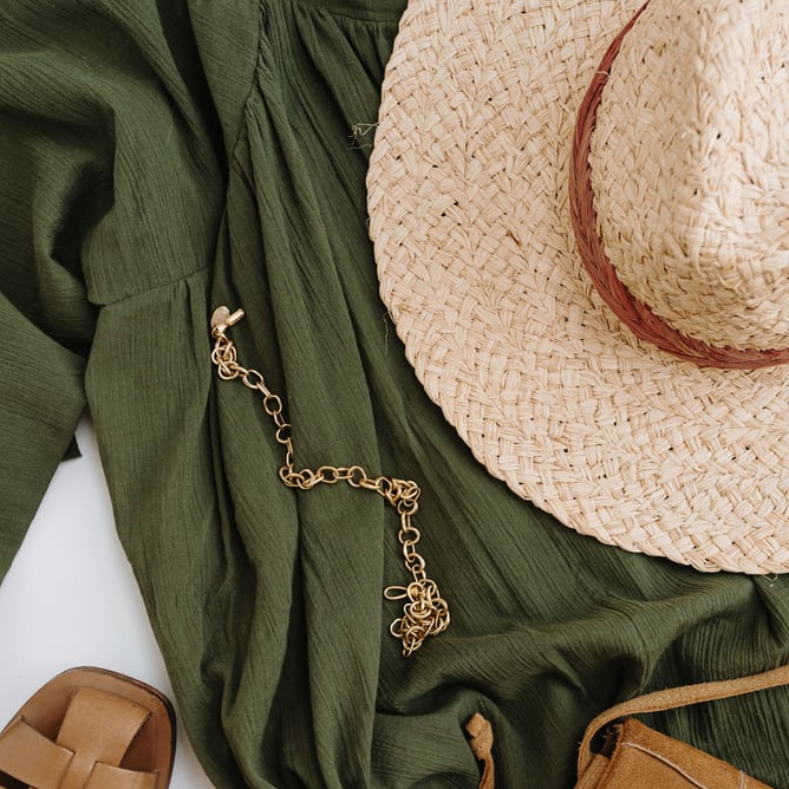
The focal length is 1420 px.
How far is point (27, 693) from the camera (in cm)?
70.4
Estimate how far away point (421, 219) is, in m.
0.671
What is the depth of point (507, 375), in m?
0.673
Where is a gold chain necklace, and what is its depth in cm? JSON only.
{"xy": [391, 489], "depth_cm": 70.5}
